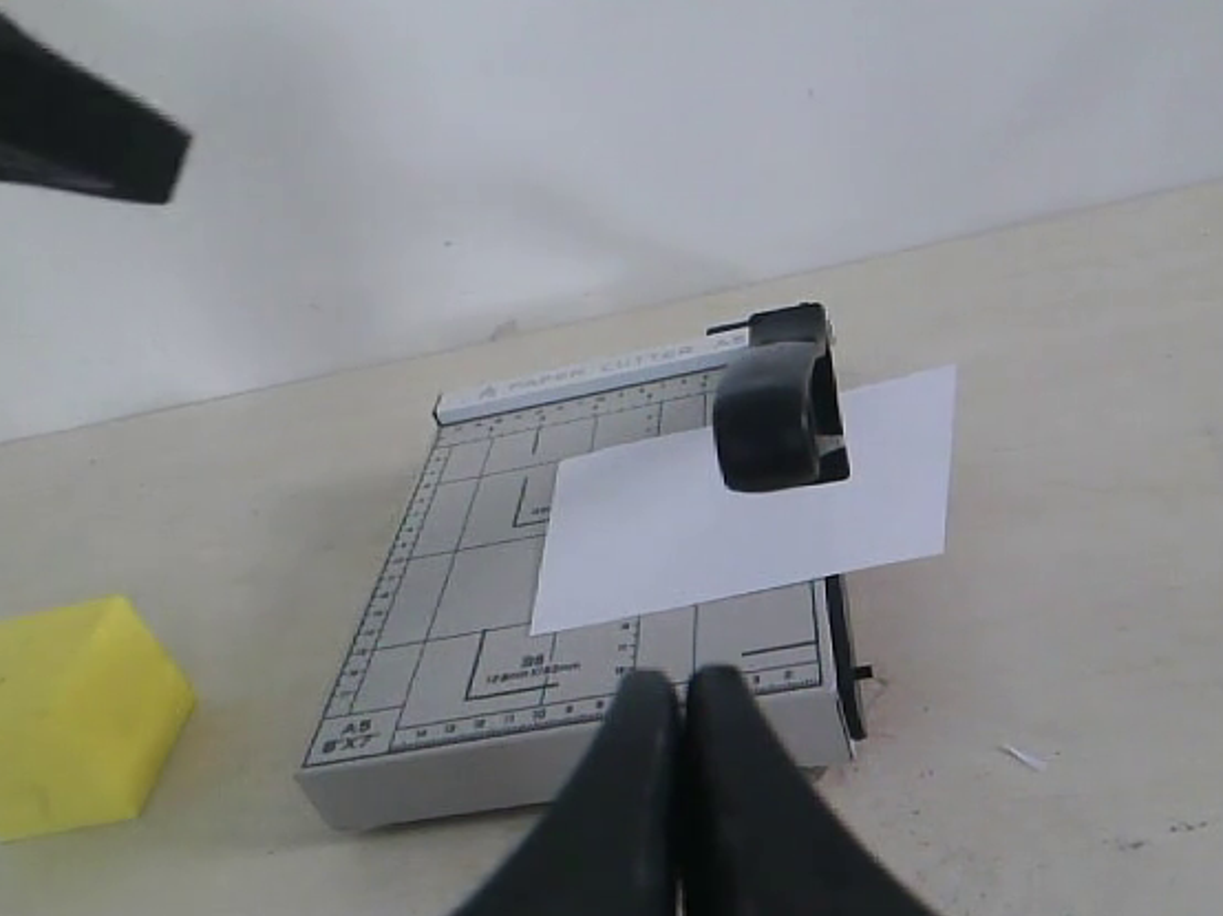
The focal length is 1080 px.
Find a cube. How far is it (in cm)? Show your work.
Pixel: (87, 700)
Edges: (88, 601), (88, 824)
Size in pixels = 824 - 601 = 223 px
Actual size ≈ 8.5 cm
Depth = focal length · actual size / size in pixels = 1080 · 8.5 / 223 = 41.2 cm
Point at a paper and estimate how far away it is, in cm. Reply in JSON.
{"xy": [647, 535], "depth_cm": 40.8}
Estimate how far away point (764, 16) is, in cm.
55.3
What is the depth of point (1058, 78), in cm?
56.6
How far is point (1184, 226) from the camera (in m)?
0.572
